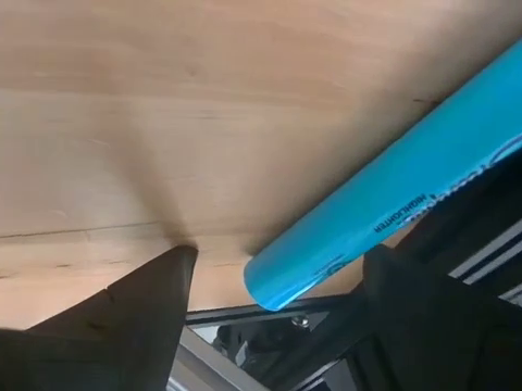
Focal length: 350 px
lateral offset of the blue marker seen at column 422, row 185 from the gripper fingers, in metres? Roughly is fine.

right 0.03 m

